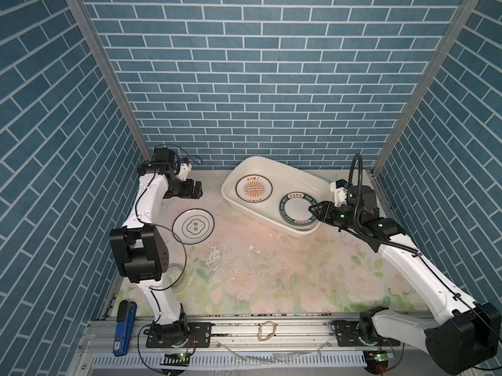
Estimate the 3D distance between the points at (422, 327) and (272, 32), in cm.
92.9
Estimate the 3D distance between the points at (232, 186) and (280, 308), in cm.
57.8
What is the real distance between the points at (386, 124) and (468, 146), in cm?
37.9
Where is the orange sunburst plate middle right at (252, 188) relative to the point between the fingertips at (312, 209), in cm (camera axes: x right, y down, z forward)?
-21.4, -7.5, 34.1
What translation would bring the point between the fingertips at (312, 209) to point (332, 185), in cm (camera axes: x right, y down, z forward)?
5.4, -8.1, -5.2
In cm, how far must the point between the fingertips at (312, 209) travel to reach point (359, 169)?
25.9
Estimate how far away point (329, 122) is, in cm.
104.8
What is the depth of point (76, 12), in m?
0.71
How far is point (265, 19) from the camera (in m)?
0.74
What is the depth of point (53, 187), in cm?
63.9
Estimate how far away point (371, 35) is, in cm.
78.7
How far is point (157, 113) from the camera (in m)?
1.01
